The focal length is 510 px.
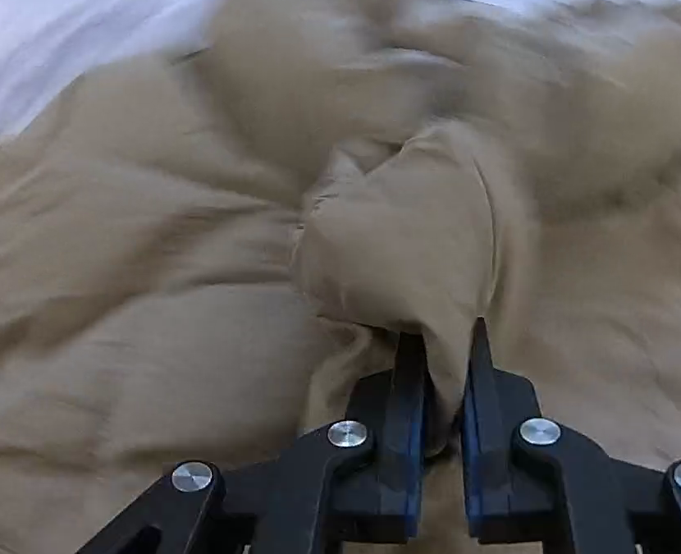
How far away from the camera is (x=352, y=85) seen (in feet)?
0.622

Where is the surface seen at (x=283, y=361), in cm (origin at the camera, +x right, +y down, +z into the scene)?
(-1.9, 2.7, 16.1)

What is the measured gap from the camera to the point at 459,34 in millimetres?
191

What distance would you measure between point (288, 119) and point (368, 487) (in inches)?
6.13

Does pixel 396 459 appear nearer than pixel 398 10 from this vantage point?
Yes

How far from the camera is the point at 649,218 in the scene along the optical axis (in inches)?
7.36

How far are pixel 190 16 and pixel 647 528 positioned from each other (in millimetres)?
361

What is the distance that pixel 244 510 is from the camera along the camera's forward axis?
72mm

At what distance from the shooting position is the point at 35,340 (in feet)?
0.564

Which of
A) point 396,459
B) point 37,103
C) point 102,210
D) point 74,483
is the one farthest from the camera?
point 37,103

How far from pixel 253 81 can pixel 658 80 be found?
0.570 ft

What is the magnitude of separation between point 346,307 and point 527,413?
48 mm

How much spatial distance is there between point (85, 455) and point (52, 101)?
0.169 meters

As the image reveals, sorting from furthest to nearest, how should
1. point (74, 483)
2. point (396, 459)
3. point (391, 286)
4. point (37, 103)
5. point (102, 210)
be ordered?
1. point (37, 103)
2. point (102, 210)
3. point (74, 483)
4. point (391, 286)
5. point (396, 459)

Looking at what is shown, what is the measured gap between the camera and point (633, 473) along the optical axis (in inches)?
2.63

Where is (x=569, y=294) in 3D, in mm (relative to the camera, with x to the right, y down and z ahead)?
(88, 8, 183)

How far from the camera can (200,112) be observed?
20.1 cm

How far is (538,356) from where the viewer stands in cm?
17.2

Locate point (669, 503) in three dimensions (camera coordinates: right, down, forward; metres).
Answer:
(0.046, 0.036, 0.059)

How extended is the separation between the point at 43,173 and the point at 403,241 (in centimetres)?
17.0

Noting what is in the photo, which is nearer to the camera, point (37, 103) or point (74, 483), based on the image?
point (74, 483)

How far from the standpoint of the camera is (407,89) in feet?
0.614

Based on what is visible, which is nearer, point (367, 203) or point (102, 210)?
point (367, 203)
